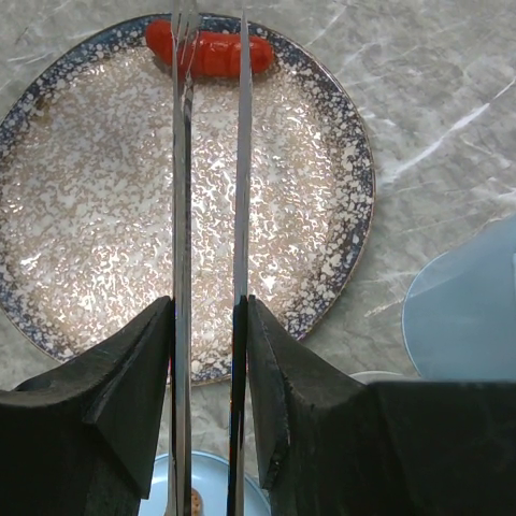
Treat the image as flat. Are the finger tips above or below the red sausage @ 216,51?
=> below
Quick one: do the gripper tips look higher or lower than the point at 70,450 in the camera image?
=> higher
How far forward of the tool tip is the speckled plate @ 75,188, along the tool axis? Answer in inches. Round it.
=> ~6 in
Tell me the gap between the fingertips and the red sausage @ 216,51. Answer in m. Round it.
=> ~0.21 m
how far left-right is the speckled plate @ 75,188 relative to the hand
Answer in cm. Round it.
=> left 10 cm
